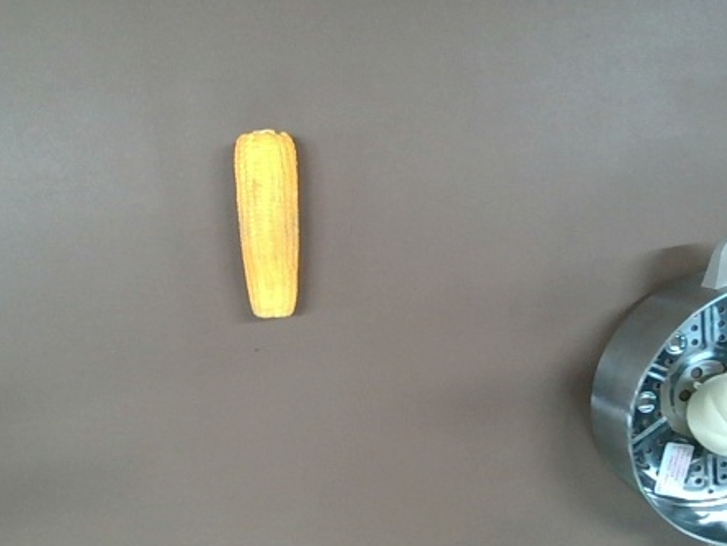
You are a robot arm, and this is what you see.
Prompt: Find the distance between the corn at (x=265, y=155) and the pot at (x=722, y=377). Use centimetres. Use a full sentence.
Response: The segment joining the corn at (x=265, y=155) and the pot at (x=722, y=377) has a length of 42.8 centimetres.

Prompt: Depth estimate for the pot, please. Use centimetres. Use a full sentence.
Response: The estimated depth of the pot from the camera is 54.0 centimetres.

Prompt: How long is the corn in reality (centimetres)? Use a full sentence.
Response: The actual length of the corn is close to 15.2 centimetres.

Prompt: What does the corn measure across (centimetres)? Use a full sentence.
Response: To fit around the corn, the fingers should spread 4.9 centimetres.

